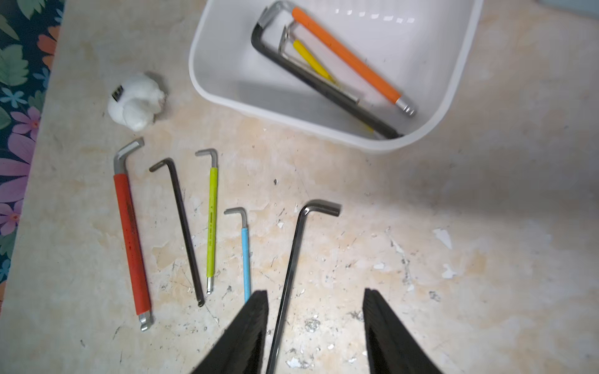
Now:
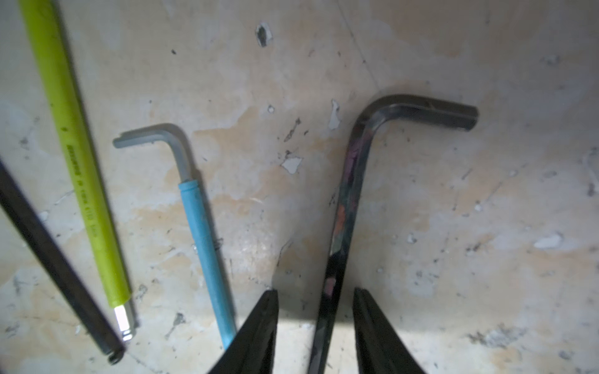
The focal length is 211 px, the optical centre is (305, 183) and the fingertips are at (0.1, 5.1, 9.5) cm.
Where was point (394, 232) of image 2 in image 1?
[316, 256]
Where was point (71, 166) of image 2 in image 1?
[209, 219]
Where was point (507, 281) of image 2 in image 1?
[364, 284]
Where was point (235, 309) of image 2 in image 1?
[251, 286]
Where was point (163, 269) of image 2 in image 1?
[228, 264]
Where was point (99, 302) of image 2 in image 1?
[201, 277]
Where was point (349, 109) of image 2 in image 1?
[300, 206]
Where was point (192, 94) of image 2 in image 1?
[251, 198]
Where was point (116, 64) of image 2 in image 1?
[230, 187]
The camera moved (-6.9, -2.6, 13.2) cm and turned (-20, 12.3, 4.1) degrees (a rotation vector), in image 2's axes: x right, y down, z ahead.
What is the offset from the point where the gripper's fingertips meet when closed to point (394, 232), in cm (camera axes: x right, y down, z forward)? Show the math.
Same point in image 1: (316, 256)
Lens distortion: small
Corrected for the turn = (316, 256) rotated by (20, -12.3, -4.1) degrees = (273, 180)
Shift in x = 273 - 394 = -121 px
Pixels from centre = 273 - 305 = -32 px
Depth = (focal length * move right - pixels from centre * move ahead) / shift = (211 * (-6.9) - (-32) * 13.2) / (-121) = (-1455.9 - (-422.4)) / (-121) = -1033.5 / (-121) = 8.5 cm
Right of the camera = (x - centre x) * depth / focal length = (394 - 305) * 8.5 / 211 = 3.6 cm
Down from the camera = (y - centre y) * depth / focal length = (232 - 183) * 8.5 / 211 = 2.0 cm
Offset = (right, down, depth) - fingertips = (3.6, 2.0, 8.5) - (0.1, 5.1, 9.5) = (3.5, -3.1, -1.0) cm
Between the fingers? no
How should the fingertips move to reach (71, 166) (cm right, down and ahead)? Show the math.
Same point in image 1: (209, 219)
Lens distortion: small
Corrected for the turn = (209, 219) rotated by (20, -12.3, -4.1) degrees = (148, 154)
Shift in x = 148 - 71 = 77 px
Pixels from centre = 148 - 305 = -157 px
Depth = (focal length * move right - pixels from centre * move ahead) / shift = (211 * (-6.9) - (-157) * 13.2) / 77 = (-1455.9 - (-2072.4)) / 77 = 616.5 / 77 = 8.0 cm
Right of the camera = (x - centre x) * depth / focal length = (71 - 305) * 8.0 / 211 = -8.9 cm
Down from the camera = (y - centre y) * depth / focal length = (166 - 183) * 8.0 / 211 = -0.6 cm
Offset = (right, down, depth) - fingertips = (-8.9, -0.6, 8.0) - (0.1, 5.1, 9.5) = (-9.0, -5.7, -1.5) cm
Between the fingers? no
